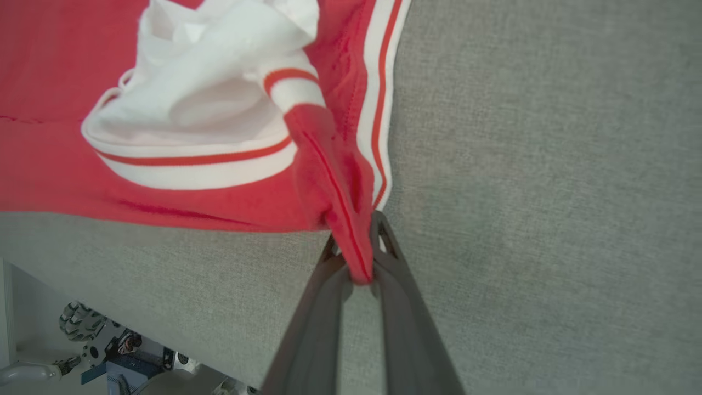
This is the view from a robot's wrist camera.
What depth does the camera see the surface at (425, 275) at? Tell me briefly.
Relative to the camera, the surface at (425, 275) sits at a depth of 5.5 inches.

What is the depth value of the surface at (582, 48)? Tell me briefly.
The depth of the surface at (582, 48) is 4.6 inches.

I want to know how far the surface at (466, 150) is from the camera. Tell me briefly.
Seen from the camera, the surface at (466, 150) lies at a depth of 5.1 inches.

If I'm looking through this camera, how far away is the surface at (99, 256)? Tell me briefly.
The range from the camera to the surface at (99, 256) is 7.7 inches.

